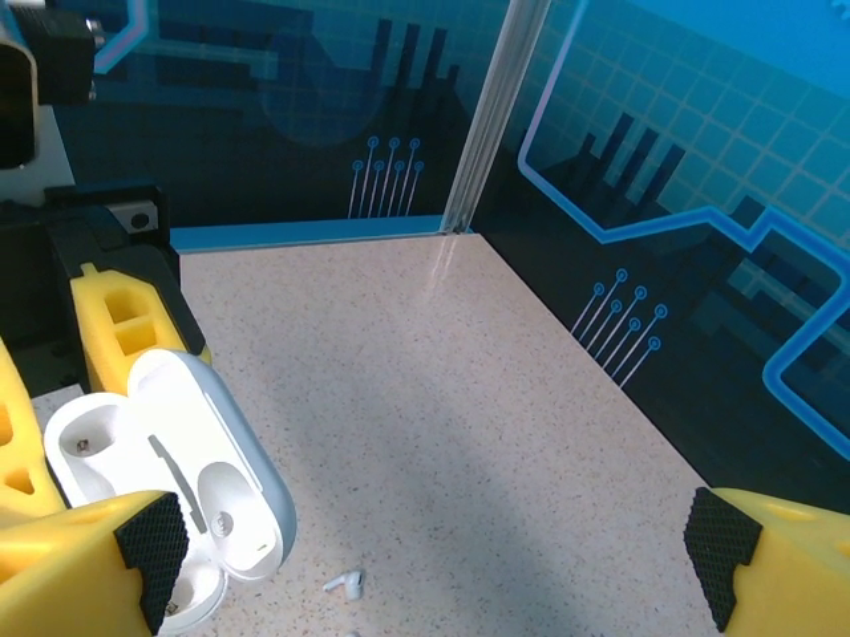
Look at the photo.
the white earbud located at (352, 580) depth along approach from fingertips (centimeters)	21.7
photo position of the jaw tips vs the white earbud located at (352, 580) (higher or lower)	higher
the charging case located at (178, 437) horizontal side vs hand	left
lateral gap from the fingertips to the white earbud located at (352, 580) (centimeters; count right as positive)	-6.3
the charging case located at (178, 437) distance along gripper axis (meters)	0.030
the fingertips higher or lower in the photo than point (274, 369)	lower
